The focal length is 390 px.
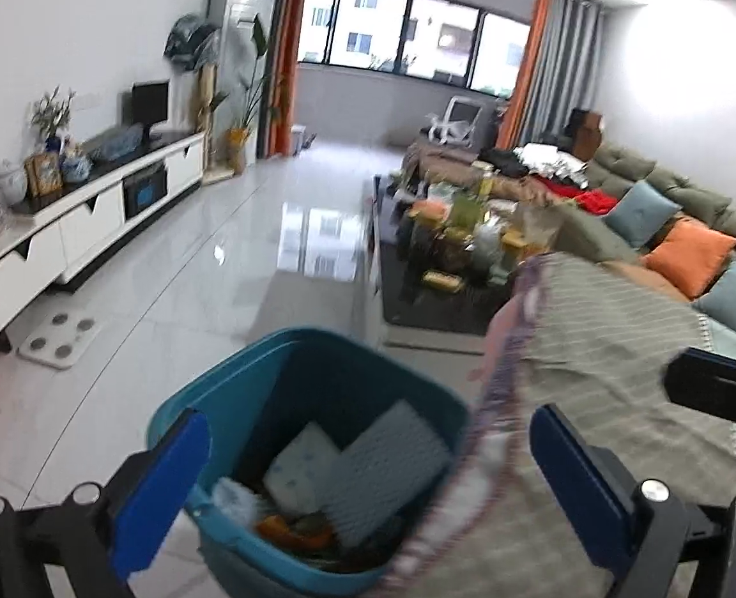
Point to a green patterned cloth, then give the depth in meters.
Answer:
(596, 384), 0.211 meters

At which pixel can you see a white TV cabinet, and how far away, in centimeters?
(72, 237), 118.6 centimeters

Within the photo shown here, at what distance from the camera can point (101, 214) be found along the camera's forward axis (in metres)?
1.356

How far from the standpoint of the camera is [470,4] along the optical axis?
322.7cm

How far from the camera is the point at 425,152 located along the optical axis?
8.150 feet

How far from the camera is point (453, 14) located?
3.389 metres

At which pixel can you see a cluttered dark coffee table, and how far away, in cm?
(449, 269), 102.7 cm

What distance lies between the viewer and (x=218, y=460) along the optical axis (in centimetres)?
28.7

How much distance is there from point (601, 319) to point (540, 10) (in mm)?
3577

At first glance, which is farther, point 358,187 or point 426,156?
point 358,187

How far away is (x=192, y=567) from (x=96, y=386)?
618mm

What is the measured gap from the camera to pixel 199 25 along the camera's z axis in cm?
205.3

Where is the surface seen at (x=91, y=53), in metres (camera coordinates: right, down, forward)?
(-1.356, -1.195, 1.273)

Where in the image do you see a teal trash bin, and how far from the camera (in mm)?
(219, 416), 273 mm

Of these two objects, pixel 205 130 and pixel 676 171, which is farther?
pixel 205 130

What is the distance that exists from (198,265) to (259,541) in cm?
161.0

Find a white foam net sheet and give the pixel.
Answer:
(391, 467)

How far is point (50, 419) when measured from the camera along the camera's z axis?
2.519ft

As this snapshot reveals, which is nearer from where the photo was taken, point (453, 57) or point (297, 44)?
point (297, 44)

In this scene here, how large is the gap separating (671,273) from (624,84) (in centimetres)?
209.0

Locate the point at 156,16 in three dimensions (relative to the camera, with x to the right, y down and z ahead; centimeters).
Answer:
(-131.4, -174.1, 168.4)

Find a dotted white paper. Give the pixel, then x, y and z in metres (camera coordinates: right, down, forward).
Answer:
[302,460], at (-0.060, 0.148, 0.334)

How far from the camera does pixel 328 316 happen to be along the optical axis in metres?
1.443
